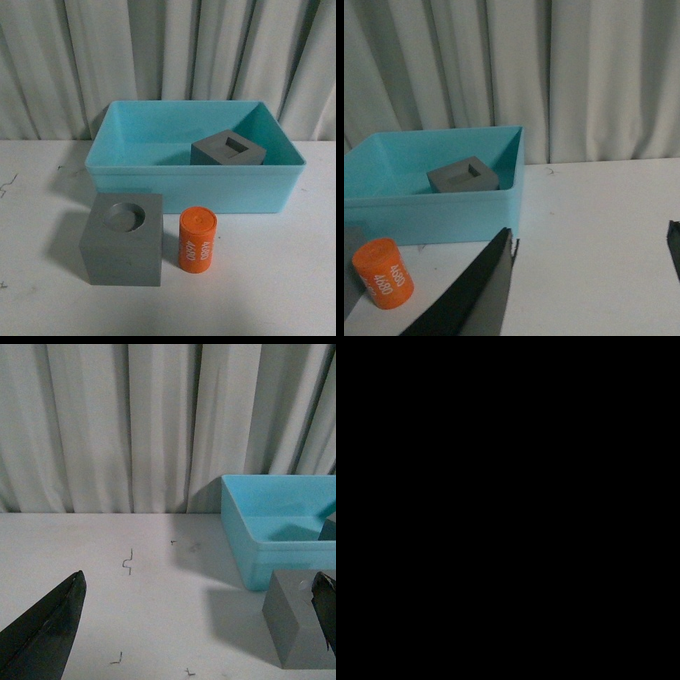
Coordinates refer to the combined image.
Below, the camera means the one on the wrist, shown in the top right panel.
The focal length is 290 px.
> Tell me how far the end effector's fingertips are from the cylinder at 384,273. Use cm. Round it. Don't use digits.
Thirty-three centimetres.
